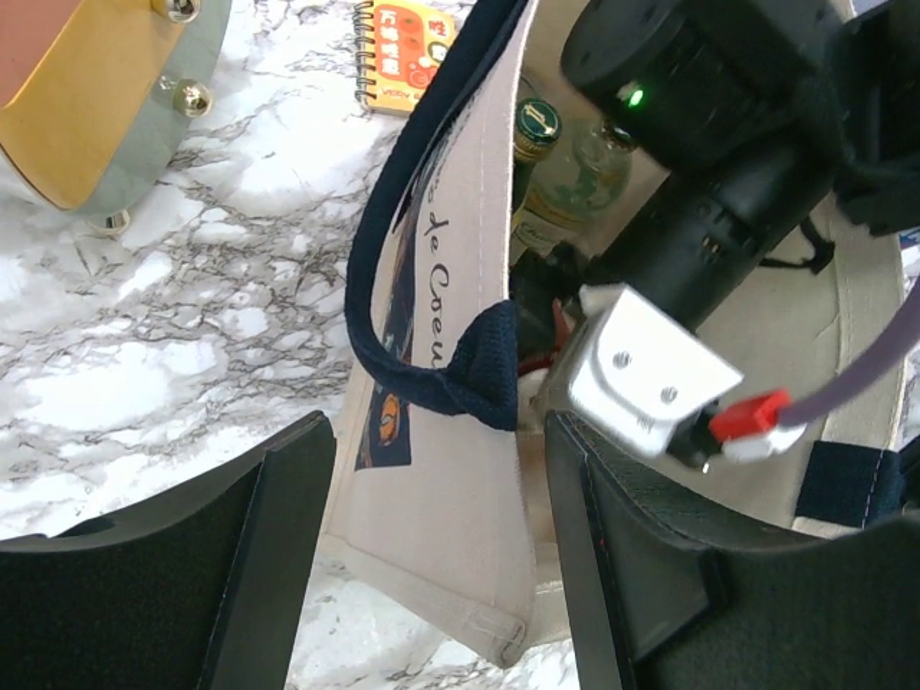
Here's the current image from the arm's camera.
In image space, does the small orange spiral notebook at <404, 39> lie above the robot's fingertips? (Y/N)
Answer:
Y
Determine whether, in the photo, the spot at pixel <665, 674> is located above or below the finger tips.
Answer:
below
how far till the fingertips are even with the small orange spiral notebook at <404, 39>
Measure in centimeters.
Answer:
41.6 cm
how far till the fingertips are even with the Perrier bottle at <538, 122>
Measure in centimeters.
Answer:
17.2 cm
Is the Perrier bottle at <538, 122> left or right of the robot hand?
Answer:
right
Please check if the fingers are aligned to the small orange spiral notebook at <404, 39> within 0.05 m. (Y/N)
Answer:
N
